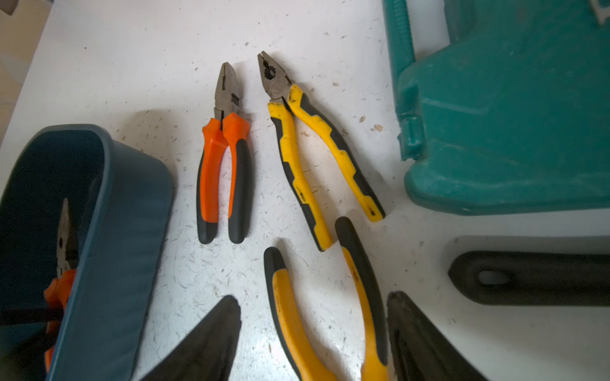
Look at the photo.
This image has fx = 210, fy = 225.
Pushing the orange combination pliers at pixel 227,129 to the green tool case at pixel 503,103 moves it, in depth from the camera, closer
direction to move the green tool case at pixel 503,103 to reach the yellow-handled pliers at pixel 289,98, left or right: left
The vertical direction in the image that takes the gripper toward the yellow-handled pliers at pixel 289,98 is up.
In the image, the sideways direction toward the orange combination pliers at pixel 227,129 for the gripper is left.
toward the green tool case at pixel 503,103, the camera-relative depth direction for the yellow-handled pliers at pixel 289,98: closer
